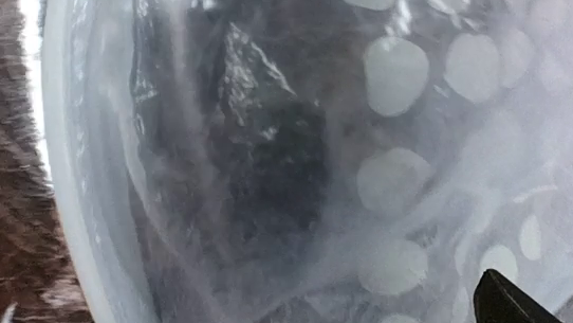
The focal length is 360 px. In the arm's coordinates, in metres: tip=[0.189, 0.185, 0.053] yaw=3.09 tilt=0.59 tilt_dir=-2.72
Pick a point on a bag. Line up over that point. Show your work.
Bag: at (351, 64)
Going straight down, the gripper lands at: (275, 233)
Offset right in the picture ≈ 0.031 m
Offset up in the picture ≈ 0.060 m
Picture right, in the arm's axes = (cos(yaw), sin(yaw)) = (cos(3.09), sin(3.09)) = (-0.999, 0.052)
Picture up, in the arm's axes = (-sin(yaw), cos(yaw)) = (-0.052, -0.999)
Move = offset right * picture right + offset up * picture up = 0.031 * (-0.999, 0.052) + 0.060 * (-0.052, -0.999) = (-0.034, -0.058) m
New position = tip + move = (0.189, 0.185) + (-0.034, -0.058) = (0.155, 0.127) m
Distance to move = sqrt((-0.034)^2 + (-0.058)^2) = 0.067 m
Lined up to begin with (within 0.02 m)? 0.067 >= 0.02, so no
